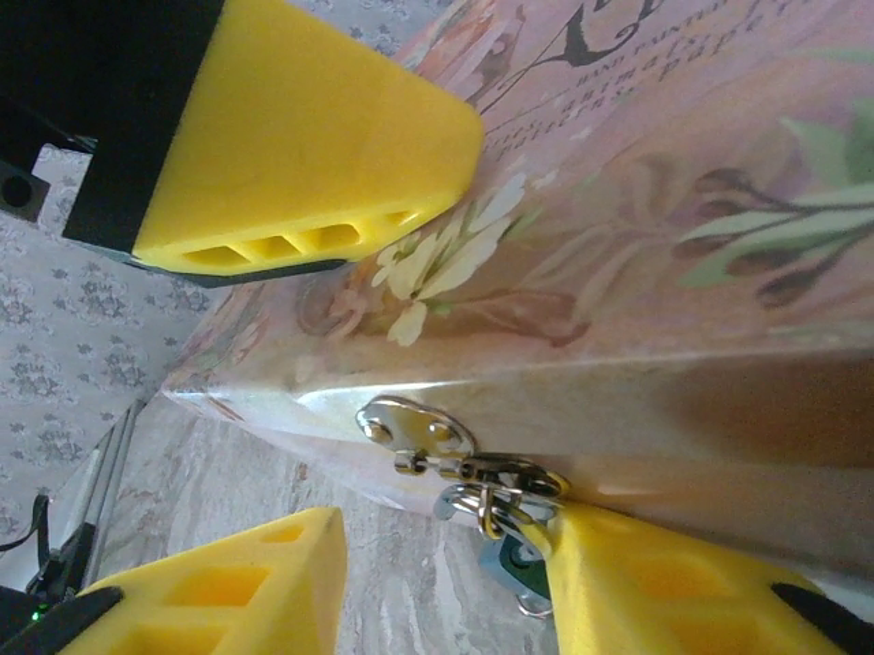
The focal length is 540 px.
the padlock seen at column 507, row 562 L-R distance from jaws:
right 14 millimetres
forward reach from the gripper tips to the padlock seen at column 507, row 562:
13 millimetres
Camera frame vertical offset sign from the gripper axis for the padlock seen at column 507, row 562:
down
